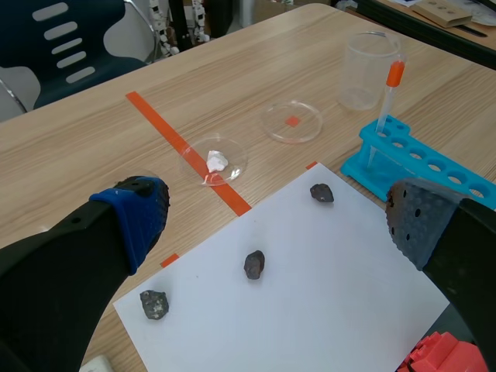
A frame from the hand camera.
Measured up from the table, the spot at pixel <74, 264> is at 0.234 m.
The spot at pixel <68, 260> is 0.237 m above the table.
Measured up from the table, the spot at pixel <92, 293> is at 0.223 m.
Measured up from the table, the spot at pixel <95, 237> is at 0.233 m.
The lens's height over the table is 0.300 m.
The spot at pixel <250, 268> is 0.018 m above the table.
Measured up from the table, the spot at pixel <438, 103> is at 0.000 m.
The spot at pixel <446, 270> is 0.216 m above the table.
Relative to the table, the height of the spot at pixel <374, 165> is 0.016 m.
